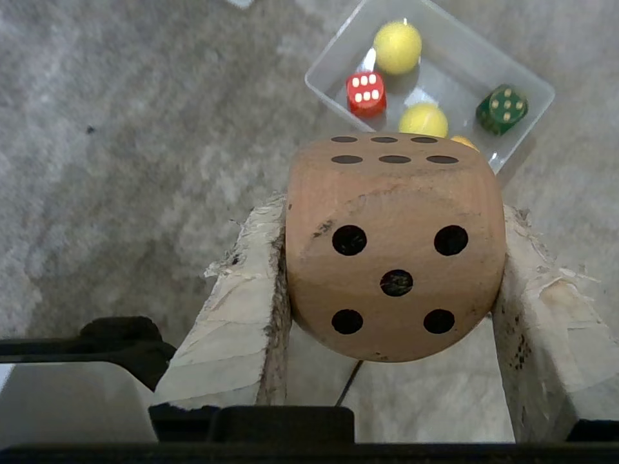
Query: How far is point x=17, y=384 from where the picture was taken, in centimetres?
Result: 37.7 centimetres
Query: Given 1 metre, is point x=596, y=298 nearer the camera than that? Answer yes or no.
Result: Yes
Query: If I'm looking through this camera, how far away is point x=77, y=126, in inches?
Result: 26.4 inches
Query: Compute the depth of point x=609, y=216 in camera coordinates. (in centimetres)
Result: 54.3 centimetres
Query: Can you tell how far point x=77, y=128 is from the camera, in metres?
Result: 0.670 metres
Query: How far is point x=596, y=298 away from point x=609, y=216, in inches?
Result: 4.6 inches
